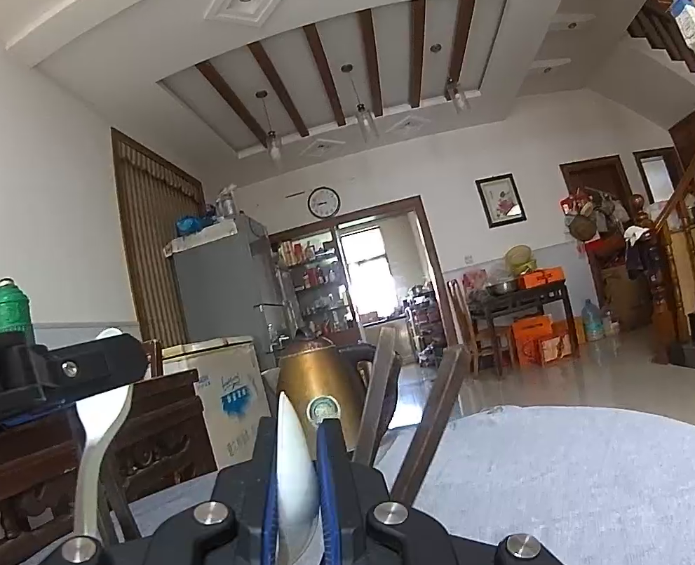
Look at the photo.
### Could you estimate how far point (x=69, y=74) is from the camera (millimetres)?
about 2066 millimetres

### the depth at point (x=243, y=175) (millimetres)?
about 4592 millimetres

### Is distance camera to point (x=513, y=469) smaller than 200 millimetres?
no

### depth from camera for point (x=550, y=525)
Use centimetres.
about 32.0 centimetres

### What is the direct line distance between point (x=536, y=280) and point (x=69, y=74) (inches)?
about 163.8 inches

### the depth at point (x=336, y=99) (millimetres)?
about 3639 millimetres

